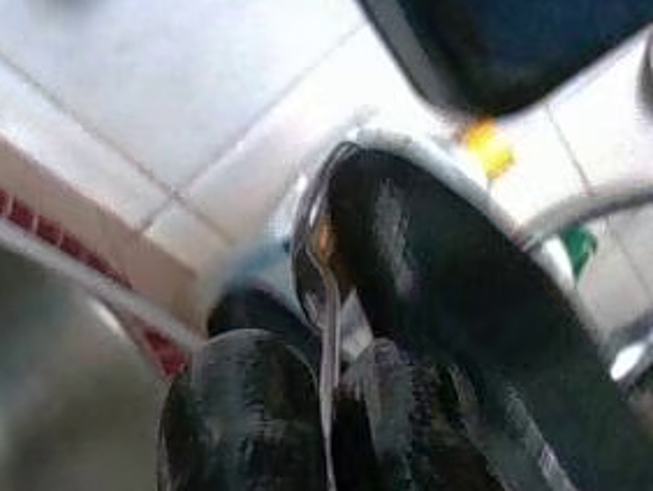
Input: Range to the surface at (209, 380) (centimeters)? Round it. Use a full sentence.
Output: The surface at (209, 380) sits 9 cm from the camera.
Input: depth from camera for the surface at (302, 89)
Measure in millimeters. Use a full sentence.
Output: The surface at (302, 89) appears at a camera distance of 628 mm.
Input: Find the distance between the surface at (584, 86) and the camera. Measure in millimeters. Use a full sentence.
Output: Measured from the camera, the surface at (584, 86) is 717 mm away.
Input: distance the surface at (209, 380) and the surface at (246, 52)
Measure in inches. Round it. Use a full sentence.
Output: The real-world distance between the surface at (209, 380) and the surface at (246, 52) is approximately 20 in.
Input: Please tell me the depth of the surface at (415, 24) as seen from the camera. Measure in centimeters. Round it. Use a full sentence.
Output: Seen from the camera, the surface at (415, 24) lies at a depth of 59 cm.
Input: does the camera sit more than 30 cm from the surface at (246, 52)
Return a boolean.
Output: True
